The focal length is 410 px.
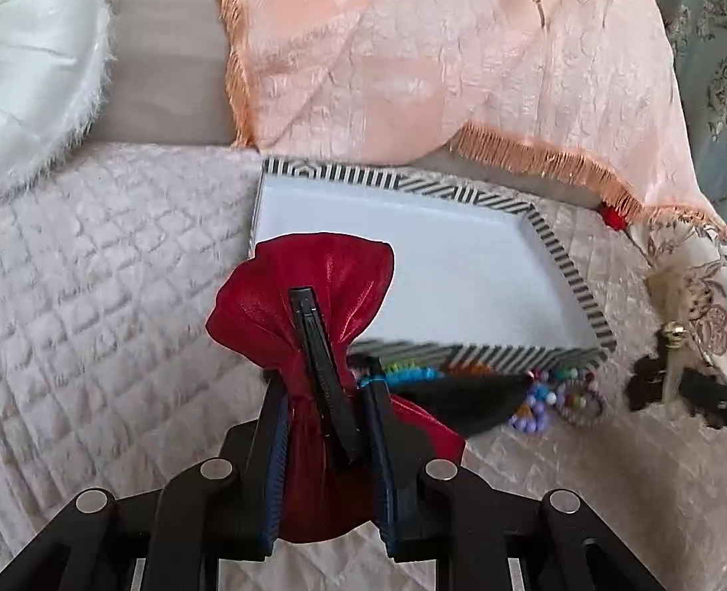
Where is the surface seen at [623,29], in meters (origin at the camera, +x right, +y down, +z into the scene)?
(0.428, -0.418, 0.456)

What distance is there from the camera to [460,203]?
467 mm

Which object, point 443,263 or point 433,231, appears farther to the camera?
point 433,231

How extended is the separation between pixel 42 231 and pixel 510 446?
451 mm

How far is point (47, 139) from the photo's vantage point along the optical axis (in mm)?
316

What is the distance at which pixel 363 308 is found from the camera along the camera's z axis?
12.4 centimetres

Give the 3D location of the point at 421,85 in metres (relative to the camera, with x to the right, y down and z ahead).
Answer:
(0.077, -0.258, 0.459)

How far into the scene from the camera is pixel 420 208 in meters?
0.461

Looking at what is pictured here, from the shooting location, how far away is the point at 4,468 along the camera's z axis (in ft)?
0.522

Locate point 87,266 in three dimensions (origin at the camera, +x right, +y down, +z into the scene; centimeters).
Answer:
(-23.4, -2.5, 29.4)

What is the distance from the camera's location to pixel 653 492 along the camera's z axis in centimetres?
26.0

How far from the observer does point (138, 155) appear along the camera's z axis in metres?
0.441

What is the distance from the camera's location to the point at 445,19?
42.9cm

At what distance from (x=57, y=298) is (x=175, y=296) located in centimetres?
10.3

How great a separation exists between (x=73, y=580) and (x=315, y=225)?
0.370 meters

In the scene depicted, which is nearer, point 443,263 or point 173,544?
point 173,544

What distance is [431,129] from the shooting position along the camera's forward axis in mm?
489

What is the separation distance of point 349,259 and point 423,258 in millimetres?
274

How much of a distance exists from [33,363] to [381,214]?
35.6 cm

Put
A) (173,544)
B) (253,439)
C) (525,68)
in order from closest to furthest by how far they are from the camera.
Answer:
1. (173,544)
2. (253,439)
3. (525,68)

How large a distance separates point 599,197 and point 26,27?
892 mm

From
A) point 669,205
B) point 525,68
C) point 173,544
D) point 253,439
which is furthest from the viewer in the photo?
point 669,205

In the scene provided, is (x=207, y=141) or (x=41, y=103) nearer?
(x=41, y=103)
